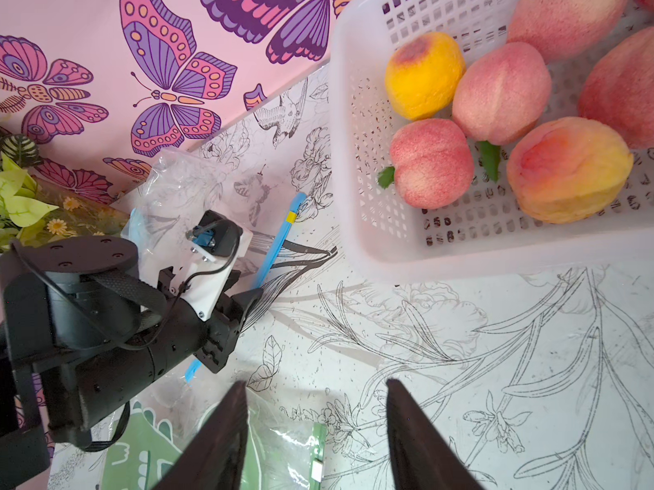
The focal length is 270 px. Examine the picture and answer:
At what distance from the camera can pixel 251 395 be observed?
33.5cm

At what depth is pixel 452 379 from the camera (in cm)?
24.4

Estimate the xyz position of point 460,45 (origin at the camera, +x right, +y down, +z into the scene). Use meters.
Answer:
(0.132, -0.184, 0.275)

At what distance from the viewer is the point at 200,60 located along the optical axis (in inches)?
16.52

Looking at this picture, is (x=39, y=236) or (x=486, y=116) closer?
(x=486, y=116)

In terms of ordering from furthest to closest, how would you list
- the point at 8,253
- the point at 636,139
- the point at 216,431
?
the point at 636,139 → the point at 8,253 → the point at 216,431

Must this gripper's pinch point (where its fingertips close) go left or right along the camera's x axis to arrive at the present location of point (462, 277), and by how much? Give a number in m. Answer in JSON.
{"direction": "right", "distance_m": 0.083}

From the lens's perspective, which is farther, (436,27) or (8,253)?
(436,27)

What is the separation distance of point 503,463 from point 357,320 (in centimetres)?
15.1

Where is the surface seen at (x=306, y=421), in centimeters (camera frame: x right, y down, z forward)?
(-2.2, 17.5, 29.5)

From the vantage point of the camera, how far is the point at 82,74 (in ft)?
1.36

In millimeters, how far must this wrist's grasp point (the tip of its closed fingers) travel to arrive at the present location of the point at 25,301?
182

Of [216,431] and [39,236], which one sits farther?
[39,236]

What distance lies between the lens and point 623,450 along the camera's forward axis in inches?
7.50

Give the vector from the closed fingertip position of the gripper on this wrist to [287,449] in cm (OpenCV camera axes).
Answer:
(-3.9, 15.5, 20.1)

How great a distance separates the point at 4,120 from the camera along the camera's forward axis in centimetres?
46.4

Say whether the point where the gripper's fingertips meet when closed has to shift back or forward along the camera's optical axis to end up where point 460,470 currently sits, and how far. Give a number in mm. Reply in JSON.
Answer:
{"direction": "back", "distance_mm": 34}

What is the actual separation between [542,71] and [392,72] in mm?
117

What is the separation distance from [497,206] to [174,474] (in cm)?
28.3

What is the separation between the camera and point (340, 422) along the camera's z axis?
10.96 inches

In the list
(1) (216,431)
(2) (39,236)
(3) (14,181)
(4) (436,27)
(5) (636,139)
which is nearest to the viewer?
(1) (216,431)

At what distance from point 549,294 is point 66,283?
341 millimetres

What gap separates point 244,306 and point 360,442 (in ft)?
0.55

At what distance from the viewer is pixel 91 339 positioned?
0.577 feet

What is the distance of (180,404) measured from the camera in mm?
390

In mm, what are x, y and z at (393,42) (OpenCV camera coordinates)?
(67, -193, 282)

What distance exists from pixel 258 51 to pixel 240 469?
1.601 feet
